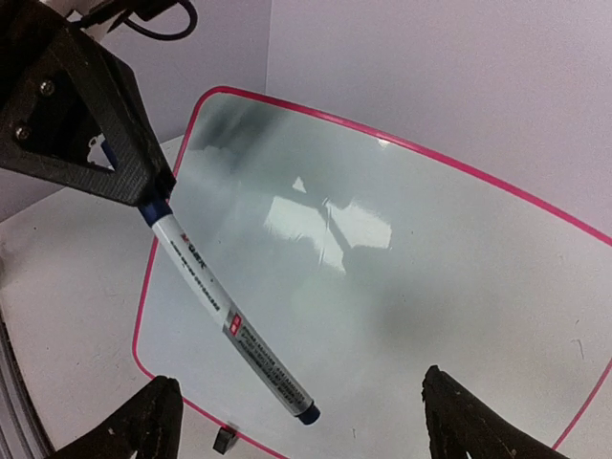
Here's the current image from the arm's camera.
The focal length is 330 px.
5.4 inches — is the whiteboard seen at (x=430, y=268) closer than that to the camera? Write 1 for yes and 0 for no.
0
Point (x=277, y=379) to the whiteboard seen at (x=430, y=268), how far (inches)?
5.7
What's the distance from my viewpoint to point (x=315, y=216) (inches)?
9.5
